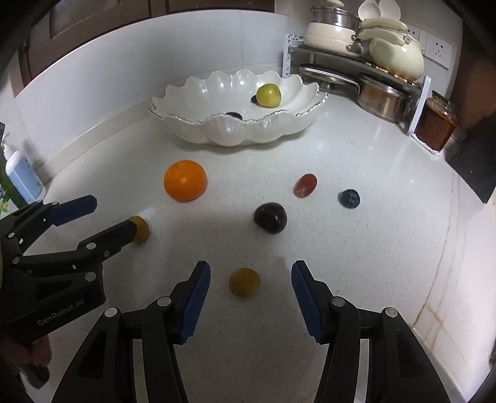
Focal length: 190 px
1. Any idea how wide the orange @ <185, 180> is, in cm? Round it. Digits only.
4
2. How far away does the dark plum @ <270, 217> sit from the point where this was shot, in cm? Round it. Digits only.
16
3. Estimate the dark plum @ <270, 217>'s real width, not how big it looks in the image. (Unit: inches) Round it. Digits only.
1
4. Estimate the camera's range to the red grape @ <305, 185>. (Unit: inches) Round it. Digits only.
7
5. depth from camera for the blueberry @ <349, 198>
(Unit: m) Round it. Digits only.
0.18
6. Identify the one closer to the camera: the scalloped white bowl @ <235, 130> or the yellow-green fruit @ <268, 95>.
scalloped white bowl
